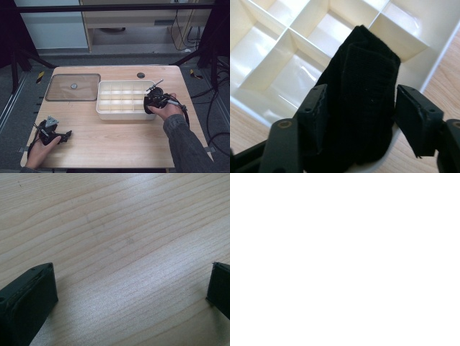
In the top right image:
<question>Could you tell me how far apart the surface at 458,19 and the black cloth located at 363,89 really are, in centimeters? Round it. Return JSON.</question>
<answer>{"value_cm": 11}</answer>
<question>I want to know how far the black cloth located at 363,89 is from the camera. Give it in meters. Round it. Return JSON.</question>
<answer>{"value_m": 0.08}</answer>
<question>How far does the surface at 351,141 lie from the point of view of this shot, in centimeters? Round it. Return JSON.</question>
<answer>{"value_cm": 8}</answer>
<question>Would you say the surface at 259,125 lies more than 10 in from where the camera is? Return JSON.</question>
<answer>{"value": false}</answer>
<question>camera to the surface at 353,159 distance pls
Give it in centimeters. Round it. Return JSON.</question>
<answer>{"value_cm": 8}</answer>
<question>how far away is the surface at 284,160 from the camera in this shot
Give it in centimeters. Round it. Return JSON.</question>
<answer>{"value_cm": 5}</answer>
